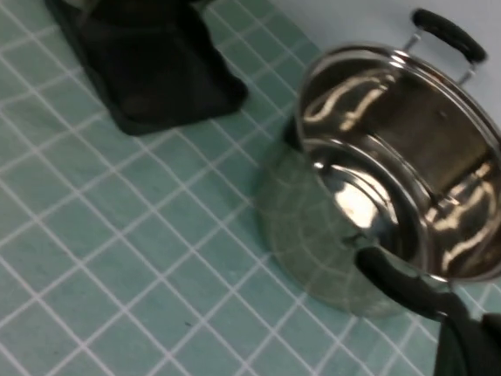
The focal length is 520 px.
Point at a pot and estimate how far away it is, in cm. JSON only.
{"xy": [392, 162], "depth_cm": 56.9}
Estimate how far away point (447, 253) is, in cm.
52.0
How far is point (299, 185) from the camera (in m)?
0.41
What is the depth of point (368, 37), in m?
0.62
